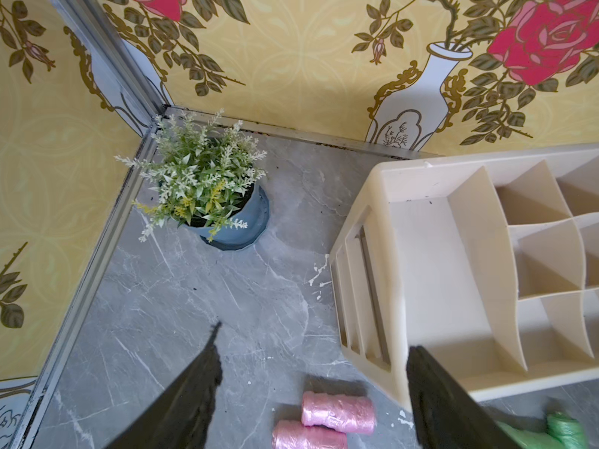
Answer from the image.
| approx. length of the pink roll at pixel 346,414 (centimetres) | 10.1 |
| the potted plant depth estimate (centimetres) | 28.6 |
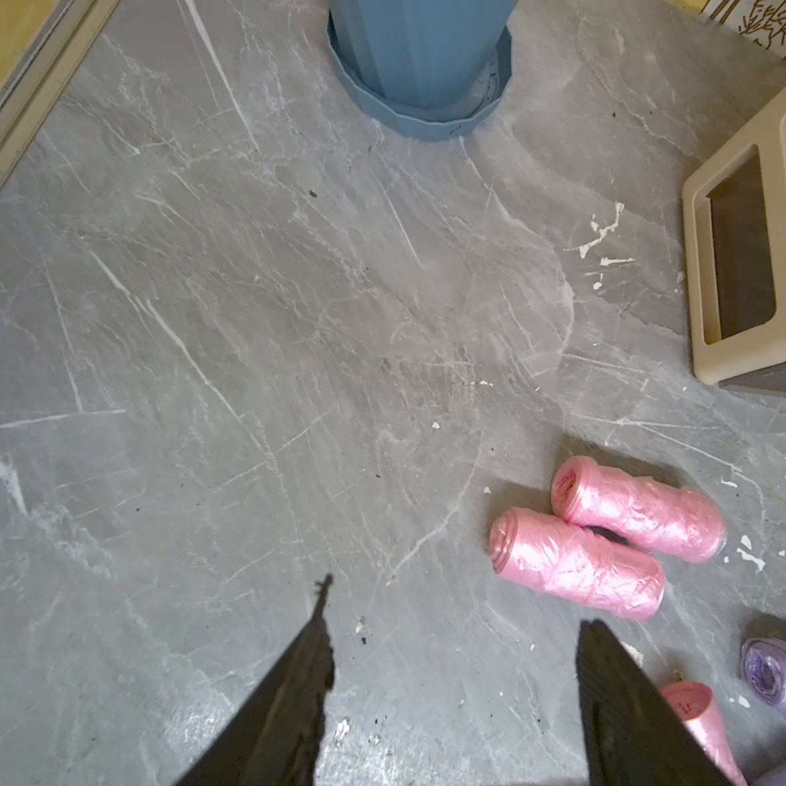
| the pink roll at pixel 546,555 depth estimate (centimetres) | 24.9 |
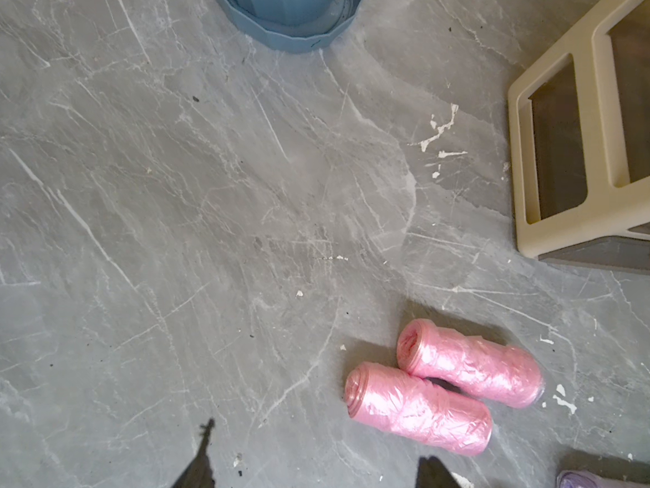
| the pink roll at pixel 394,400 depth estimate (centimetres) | 24.6 |
